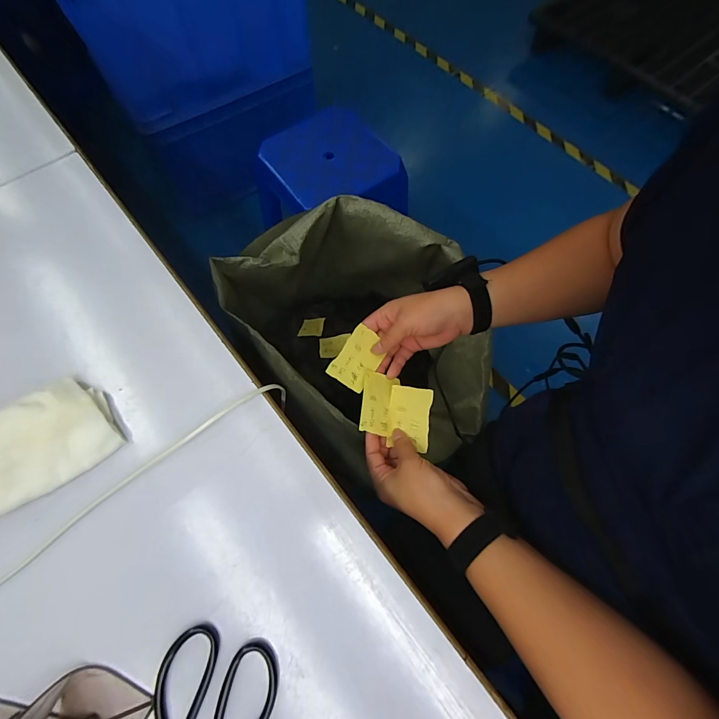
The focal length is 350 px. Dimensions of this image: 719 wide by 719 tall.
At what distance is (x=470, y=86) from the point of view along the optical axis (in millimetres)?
1556

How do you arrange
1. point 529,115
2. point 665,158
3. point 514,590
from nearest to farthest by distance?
1. point 514,590
2. point 665,158
3. point 529,115

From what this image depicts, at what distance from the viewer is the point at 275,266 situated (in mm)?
626

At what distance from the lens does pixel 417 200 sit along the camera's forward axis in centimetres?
144.5

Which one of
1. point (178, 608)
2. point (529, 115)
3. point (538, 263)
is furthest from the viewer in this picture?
point (529, 115)

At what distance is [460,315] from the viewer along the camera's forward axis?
40.4cm

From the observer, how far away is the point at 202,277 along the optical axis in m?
1.262

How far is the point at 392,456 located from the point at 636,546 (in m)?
0.238

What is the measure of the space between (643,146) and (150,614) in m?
2.172

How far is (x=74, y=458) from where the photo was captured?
0.951 feet

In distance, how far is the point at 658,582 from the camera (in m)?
0.244

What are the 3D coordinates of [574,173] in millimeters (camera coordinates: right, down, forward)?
(848, -733, 1395)

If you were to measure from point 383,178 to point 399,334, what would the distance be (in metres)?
0.531

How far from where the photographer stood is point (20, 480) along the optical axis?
10.78 inches

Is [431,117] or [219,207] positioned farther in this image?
[431,117]

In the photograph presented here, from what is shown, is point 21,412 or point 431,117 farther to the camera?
point 431,117

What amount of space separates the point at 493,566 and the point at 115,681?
0.288 m

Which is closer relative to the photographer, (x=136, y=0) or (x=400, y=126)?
(x=136, y=0)

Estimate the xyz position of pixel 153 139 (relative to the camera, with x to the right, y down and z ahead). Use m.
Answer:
(-0.590, -0.630, 1.009)

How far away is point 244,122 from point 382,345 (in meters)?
1.057

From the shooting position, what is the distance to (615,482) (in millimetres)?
261

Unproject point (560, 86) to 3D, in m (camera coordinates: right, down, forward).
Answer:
(0.861, -1.169, 1.514)

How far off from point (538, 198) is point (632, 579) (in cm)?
149.9
